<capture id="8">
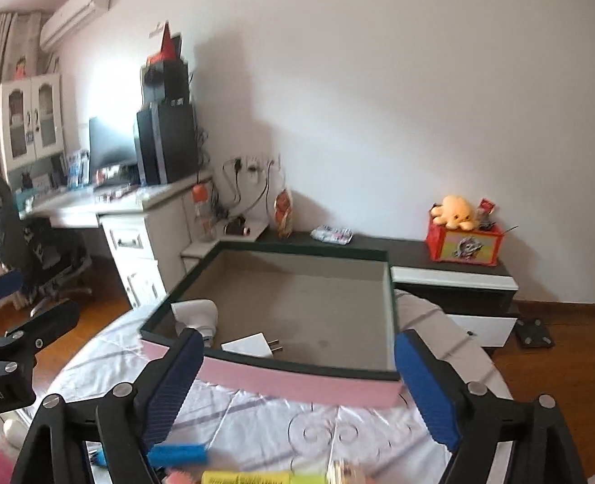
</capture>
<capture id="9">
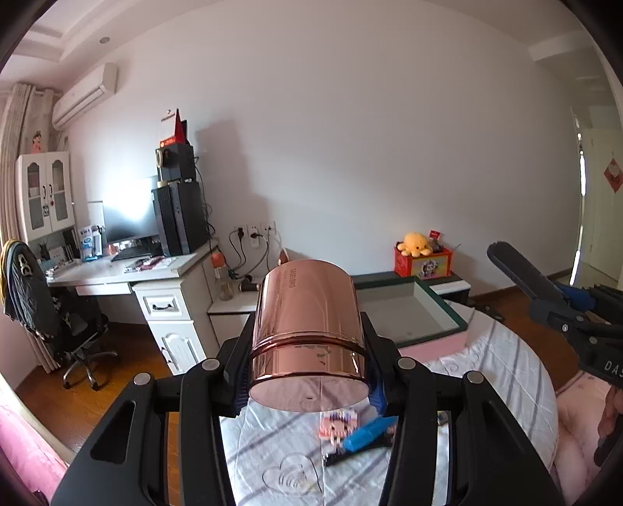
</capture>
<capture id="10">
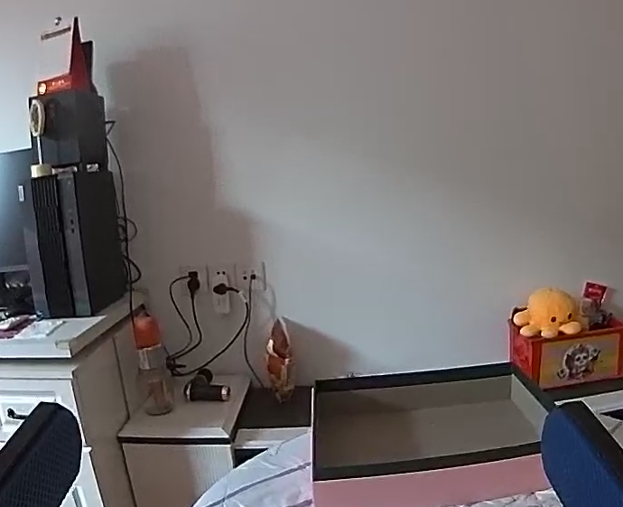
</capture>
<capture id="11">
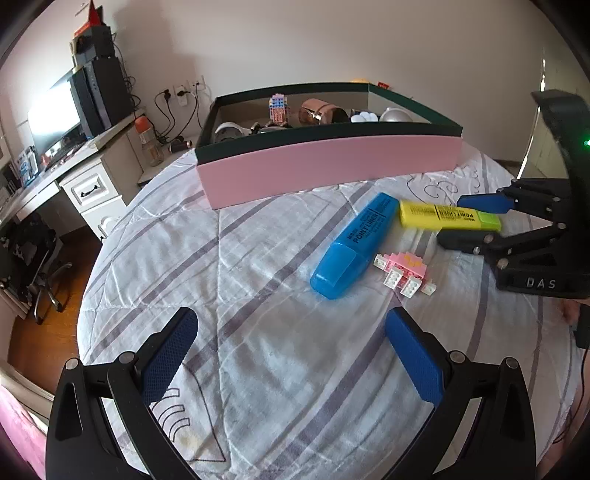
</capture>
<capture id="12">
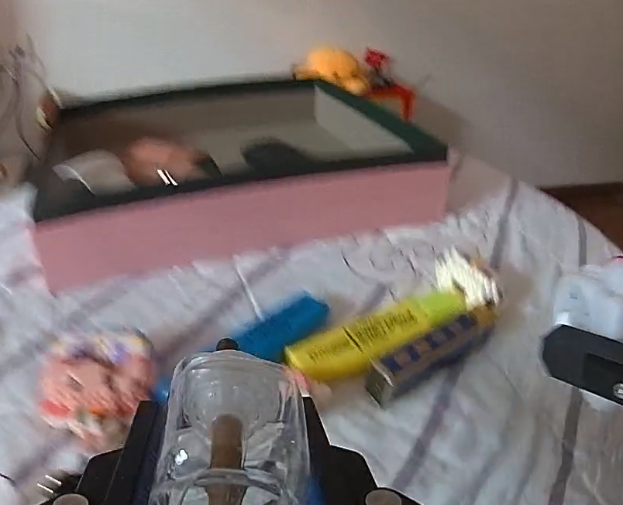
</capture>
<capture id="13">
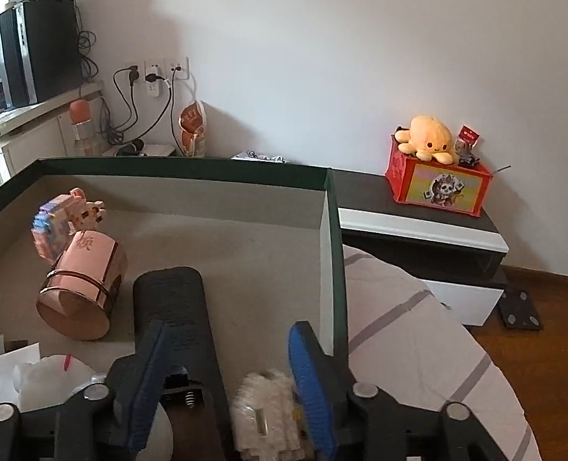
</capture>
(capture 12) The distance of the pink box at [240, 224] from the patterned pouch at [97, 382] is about 13.8 centimetres.
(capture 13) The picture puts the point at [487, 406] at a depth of 14.2 centimetres.
